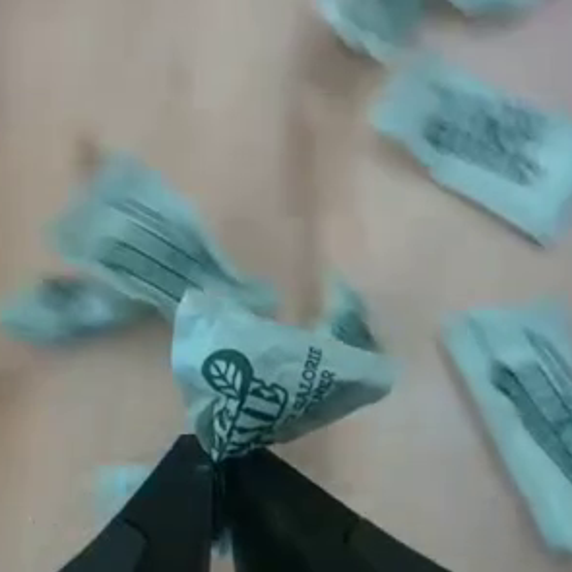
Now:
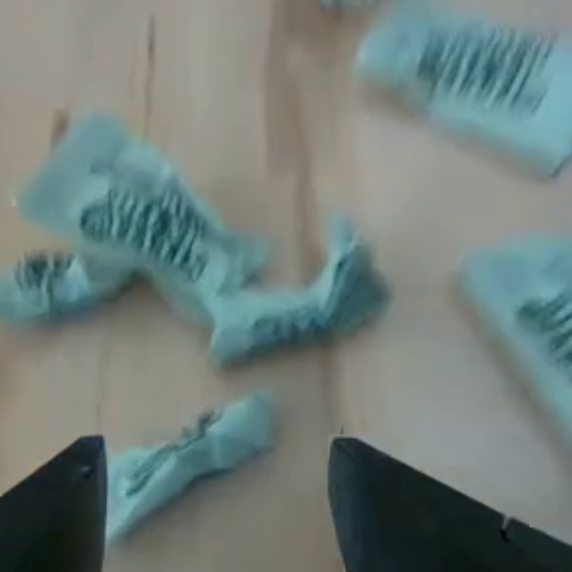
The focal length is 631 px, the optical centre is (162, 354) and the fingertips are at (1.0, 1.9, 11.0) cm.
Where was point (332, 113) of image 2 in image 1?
[344, 162]
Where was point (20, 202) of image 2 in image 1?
[47, 236]
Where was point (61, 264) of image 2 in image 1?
[80, 290]
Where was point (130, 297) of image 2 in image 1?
[143, 325]
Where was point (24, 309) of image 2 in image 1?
[44, 328]
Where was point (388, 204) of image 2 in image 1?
[388, 259]
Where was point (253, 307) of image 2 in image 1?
[253, 347]
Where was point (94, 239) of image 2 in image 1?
[112, 272]
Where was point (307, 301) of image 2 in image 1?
[303, 343]
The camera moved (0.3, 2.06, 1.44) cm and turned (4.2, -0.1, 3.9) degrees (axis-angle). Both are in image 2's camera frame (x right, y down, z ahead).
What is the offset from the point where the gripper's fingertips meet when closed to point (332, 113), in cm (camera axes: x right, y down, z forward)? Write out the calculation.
Match in image 1: (344, 162)
Lens distortion: small
With the camera's turn undone = (344, 162) rotated by (-4.2, 0.1, -3.9) degrees = (330, 200)
Parallax in y = 200 - 113 = 87 px
Pixels from centre = 200 - 354 = -154 px
Depth = (focal length * move down - pixels from centre * move ahead) / parallax = (631 * 2.06 - (-154) * 1.44) / 87 = (1299.86 - (-221.76)) / 87 = 1521.62 / 87 = 17.5 cm
Right of the camera = (x - centre x) * depth / focal length = (332 - 162) * 17.5 / 631 = 4.7 cm
Down from the camera = (y - centre y) * depth / focal length = (113 - 354) * 17.5 / 631 = -6.7 cm
Offset = (right, down, depth) - fingertips = (4.7, -6.7, 17.5) - (1.0, 1.9, 11.0) = (3.7, -8.6, 6.5) cm
Is that point where the fingertips would close? no
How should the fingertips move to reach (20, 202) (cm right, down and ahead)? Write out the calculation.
Match in image 1: (47, 236)
Lens distortion: small
With the camera's turn undone = (47, 236) rotated by (-4.2, 0.1, -3.9) degrees = (43, 291)
Parallax in y = 291 - 202 = 89 px
Pixels from centre = 291 - 354 = -63 px
Depth = (focal length * move down - pixels from centre * move ahead) / parallax = (631 * 2.06 - (-63) * 1.44) / 89 = (1299.86 - (-90.72)) / 89 = 1390.58 / 89 = 15.6 cm
Right of the camera = (x - centre x) * depth / focal length = (20 - 162) * 15.6 / 631 = -3.5 cm
Down from the camera = (y - centre y) * depth / focal length = (202 - 354) * 15.6 / 631 = -3.8 cm
Offset = (right, down, depth) - fingertips = (-3.5, -3.8, 15.6) - (1.0, 1.9, 11.0) = (-4.5, -5.7, 4.6) cm
Is that point where the fingertips would close? no
